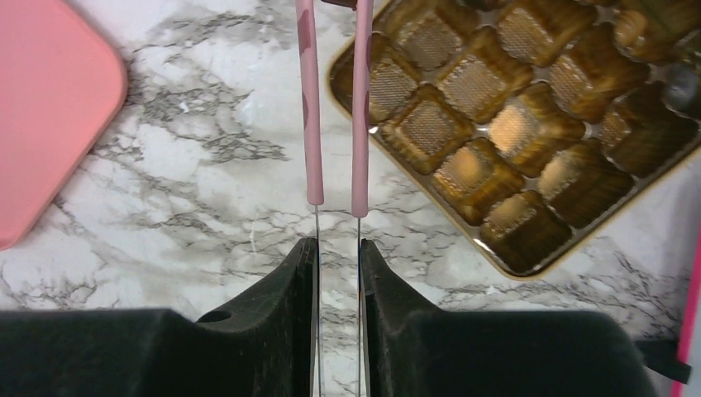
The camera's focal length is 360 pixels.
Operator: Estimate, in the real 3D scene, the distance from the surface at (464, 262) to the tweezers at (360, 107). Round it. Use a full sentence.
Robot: The distance from the surface at (464, 262) to the tweezers at (360, 107) is 19 centimeters.
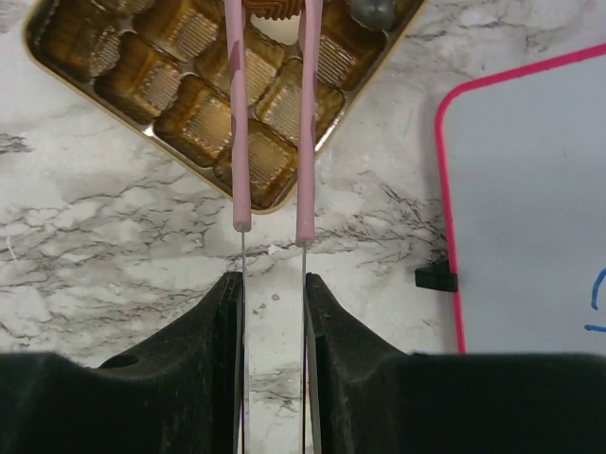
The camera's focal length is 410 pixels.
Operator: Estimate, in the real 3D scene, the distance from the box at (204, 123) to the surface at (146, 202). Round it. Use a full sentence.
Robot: The distance from the box at (204, 123) to the surface at (146, 202) is 7 centimeters.
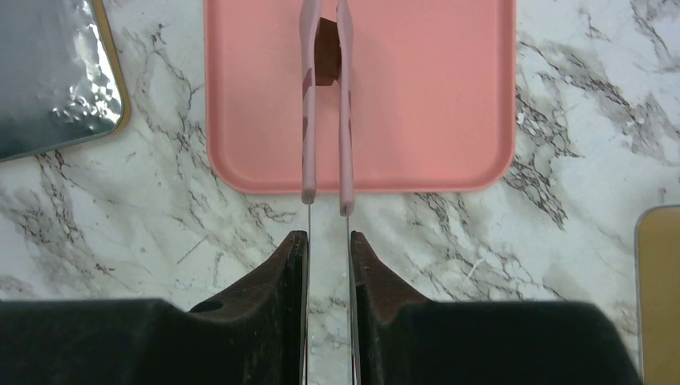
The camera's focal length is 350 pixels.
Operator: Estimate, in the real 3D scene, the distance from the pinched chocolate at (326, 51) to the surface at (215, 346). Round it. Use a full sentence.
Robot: The distance from the pinched chocolate at (326, 51) to the surface at (215, 346) is 17 centimeters.
